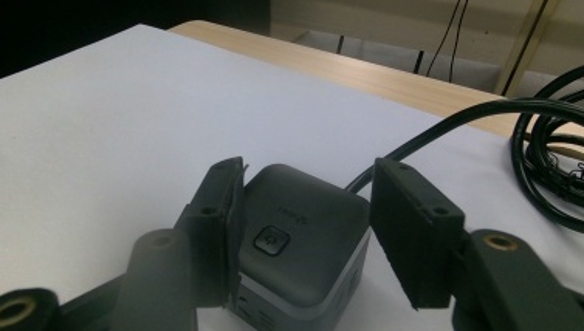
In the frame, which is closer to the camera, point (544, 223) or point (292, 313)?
point (292, 313)

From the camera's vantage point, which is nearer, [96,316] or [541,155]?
[96,316]

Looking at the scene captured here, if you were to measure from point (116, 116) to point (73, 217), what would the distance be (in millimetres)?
121

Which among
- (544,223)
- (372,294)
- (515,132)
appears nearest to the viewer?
(372,294)

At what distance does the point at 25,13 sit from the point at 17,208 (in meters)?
0.468

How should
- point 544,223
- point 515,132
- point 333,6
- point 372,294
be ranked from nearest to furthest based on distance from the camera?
1. point 372,294
2. point 544,223
3. point 515,132
4. point 333,6

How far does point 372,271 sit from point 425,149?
0.388 feet

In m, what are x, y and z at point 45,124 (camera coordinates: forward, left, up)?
(0.307, 0.233, 0.039)

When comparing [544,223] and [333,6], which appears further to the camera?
[333,6]

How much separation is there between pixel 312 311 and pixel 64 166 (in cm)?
24.2

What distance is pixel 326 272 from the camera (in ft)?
0.415

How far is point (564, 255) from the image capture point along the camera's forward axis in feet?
0.631

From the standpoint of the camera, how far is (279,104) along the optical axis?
315 millimetres

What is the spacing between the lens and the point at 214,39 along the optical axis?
0.481 m

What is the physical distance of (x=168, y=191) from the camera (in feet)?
0.781

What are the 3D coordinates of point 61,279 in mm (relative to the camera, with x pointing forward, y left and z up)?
(189, 134, -66)

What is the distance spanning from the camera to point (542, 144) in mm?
229

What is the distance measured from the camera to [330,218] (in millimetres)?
144

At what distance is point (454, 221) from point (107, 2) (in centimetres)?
75.2

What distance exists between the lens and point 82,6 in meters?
0.591

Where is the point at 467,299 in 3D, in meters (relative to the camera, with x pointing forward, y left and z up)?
(0.069, -0.035, -0.027)

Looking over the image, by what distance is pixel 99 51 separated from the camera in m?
0.425

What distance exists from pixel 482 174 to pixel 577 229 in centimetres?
6.3
